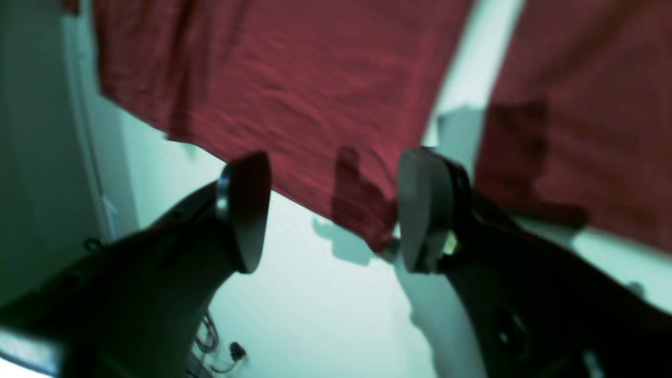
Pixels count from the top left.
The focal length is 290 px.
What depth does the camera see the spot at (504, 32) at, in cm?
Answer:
Estimated at 11.7 centimetres.
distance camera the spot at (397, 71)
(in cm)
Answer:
The spot at (397, 71) sits about 14.7 centimetres away.
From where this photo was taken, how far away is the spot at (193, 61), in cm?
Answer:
Around 25.0 centimetres.
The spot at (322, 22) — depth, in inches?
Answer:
Around 6.4 inches.
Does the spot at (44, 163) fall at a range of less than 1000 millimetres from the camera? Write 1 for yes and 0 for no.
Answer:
1
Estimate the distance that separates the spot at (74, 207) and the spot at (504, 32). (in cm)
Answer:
It comes to 77.2 centimetres.
